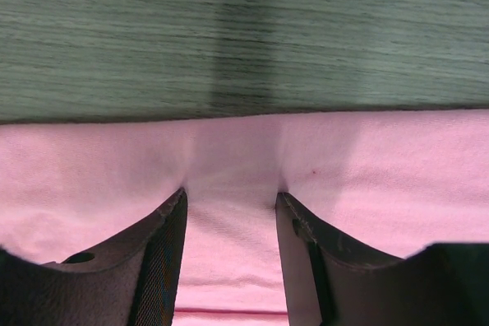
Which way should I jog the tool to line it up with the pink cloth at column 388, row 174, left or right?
Right
